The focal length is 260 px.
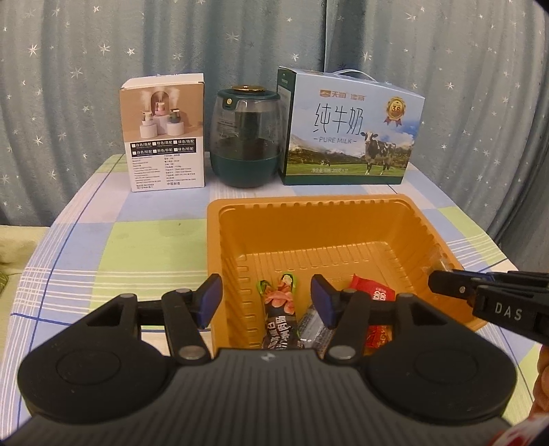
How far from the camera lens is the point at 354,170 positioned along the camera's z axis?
0.467 metres

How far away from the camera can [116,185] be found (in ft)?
1.367

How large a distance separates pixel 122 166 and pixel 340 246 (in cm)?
45.8

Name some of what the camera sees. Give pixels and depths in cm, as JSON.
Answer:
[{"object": "pure milk carton", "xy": [350, 130], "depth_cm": 41.7}, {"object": "dark green jar", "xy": [245, 137], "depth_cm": 38.3}, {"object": "dark snack packet", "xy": [278, 309], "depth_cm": 21.8}, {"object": "humidifier box", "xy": [165, 137], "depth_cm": 36.4}, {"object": "orange plastic tray", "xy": [309, 202], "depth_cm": 29.2}, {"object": "silvery packet", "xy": [311, 329], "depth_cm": 21.5}]

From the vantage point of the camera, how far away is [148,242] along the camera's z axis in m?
0.314

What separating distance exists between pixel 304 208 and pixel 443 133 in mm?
692

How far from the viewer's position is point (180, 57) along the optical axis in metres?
0.465

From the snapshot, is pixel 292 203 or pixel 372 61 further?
pixel 372 61

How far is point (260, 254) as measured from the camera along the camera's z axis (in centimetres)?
31.0

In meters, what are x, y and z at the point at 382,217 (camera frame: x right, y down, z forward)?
(0.156, 0.000, 0.323)

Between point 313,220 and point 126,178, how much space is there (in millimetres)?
365

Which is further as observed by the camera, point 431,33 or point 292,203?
point 431,33

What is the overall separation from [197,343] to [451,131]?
0.906m

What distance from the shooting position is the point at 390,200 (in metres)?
0.315

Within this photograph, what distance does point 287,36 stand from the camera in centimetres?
42.6

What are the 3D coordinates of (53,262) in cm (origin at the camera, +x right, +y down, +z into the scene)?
(-29.2, 6.2, 25.5)

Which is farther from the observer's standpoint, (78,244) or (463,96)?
(463,96)

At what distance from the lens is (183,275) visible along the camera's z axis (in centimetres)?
27.9
